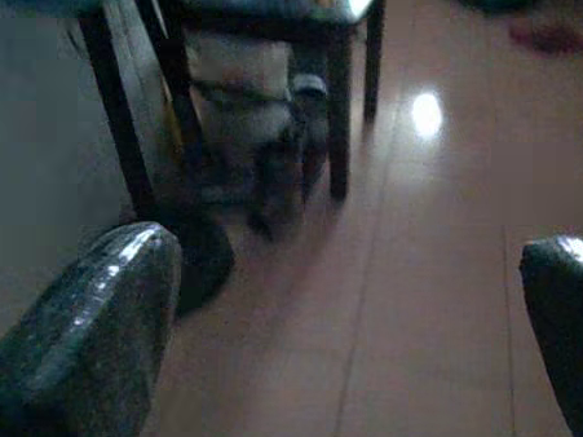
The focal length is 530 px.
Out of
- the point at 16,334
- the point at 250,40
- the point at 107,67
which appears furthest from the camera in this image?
the point at 250,40

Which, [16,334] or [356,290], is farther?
[356,290]

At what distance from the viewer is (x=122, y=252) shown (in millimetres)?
84

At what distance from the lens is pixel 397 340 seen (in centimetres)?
92.9

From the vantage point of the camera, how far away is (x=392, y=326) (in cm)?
94.8

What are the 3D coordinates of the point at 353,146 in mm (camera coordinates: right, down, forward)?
(160, -183, 1339)

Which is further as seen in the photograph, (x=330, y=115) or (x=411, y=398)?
(x=330, y=115)

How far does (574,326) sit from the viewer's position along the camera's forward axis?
3.06 inches

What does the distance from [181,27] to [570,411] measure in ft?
3.436

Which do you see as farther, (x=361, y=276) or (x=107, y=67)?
(x=361, y=276)

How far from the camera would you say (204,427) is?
845mm

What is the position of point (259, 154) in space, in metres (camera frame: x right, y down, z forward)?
(-0.061, -0.122, 1.018)

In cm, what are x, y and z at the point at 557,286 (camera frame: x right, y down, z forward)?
(4.4, 1.1, 8.2)

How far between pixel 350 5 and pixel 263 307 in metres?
0.572

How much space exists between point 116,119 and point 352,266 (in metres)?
0.514

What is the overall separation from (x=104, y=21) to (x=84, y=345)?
0.803 m

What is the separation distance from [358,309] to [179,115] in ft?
1.813

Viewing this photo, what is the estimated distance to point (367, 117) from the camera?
1.410m

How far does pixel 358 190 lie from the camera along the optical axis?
3.995ft

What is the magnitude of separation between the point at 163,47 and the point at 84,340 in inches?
41.56

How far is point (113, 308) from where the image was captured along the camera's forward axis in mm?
72

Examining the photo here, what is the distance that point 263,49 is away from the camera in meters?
1.103

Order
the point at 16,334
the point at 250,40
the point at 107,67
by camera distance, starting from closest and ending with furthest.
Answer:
the point at 16,334 → the point at 107,67 → the point at 250,40
